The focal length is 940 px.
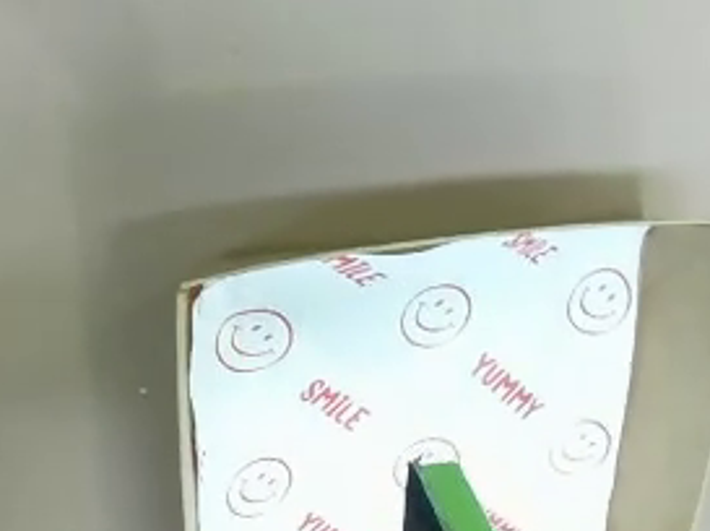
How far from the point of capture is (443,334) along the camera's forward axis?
23.0 cm

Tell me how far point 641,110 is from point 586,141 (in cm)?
1.6

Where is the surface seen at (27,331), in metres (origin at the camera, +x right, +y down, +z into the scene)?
(-0.074, 0.016, 0.205)

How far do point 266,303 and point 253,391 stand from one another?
0.023 meters

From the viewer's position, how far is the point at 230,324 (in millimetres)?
213

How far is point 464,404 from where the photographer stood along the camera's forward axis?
241mm

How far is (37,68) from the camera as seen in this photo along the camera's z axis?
7.25 inches

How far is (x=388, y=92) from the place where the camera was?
0.671ft

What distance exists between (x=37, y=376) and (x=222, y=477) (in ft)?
0.173

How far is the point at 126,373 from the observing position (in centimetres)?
21.5

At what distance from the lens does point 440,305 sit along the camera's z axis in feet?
0.744

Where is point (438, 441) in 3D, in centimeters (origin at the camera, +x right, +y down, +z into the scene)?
(2.3, 4.6, 24.4)

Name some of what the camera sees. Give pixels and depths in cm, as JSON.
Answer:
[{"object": "empty box", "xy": [695, 350], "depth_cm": 23.1}]

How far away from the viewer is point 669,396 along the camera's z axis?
243mm

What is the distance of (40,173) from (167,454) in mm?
77
